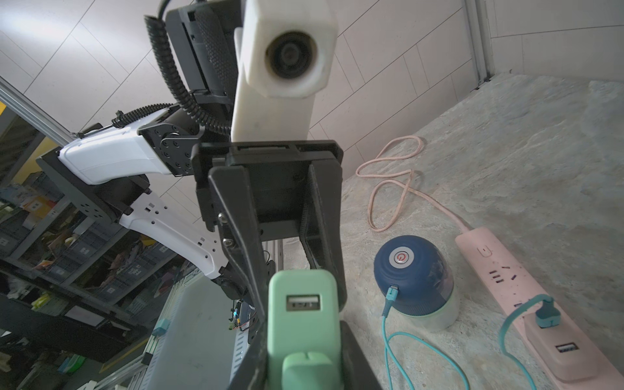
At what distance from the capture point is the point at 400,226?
45.2 centimetres

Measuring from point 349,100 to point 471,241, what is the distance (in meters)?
0.473

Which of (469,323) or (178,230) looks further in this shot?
(178,230)

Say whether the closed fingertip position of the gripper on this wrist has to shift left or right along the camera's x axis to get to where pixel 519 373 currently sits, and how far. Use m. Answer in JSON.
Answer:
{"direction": "right", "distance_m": 0.234}

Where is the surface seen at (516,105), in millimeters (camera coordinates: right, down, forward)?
(460, -204, 469)

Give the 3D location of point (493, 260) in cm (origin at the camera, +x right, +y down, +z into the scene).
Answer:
(25.4, 6.6, 28.9)

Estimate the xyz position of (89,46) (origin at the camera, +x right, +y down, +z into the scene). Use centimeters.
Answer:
(-51.6, -36.4, 53.2)

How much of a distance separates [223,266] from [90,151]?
0.291 m

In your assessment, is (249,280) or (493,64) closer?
(249,280)

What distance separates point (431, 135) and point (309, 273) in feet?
2.079

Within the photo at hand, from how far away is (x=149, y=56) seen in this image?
54.5cm

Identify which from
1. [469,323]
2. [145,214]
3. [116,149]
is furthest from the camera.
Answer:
[145,214]

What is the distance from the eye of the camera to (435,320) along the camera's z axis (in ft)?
0.902

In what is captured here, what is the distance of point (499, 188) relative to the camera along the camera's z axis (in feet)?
1.237

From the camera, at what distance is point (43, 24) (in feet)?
1.652

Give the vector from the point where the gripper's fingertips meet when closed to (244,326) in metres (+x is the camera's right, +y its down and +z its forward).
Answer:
(-0.142, 0.221, 0.440)

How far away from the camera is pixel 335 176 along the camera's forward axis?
0.137 metres

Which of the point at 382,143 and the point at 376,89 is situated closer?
the point at 376,89

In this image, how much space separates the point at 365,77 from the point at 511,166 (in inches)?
15.55

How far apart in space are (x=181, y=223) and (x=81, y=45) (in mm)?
506

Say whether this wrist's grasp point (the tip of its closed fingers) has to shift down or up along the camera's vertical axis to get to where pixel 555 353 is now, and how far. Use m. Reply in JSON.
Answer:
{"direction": "down", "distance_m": 0.061}

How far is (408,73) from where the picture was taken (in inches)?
23.61

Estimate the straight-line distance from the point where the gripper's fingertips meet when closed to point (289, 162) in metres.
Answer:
0.088

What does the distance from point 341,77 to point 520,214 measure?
0.491 m

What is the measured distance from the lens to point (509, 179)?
375 mm

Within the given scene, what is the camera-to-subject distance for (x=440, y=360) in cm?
28.1

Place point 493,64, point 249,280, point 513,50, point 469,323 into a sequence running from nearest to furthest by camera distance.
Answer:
point 249,280 → point 469,323 → point 513,50 → point 493,64
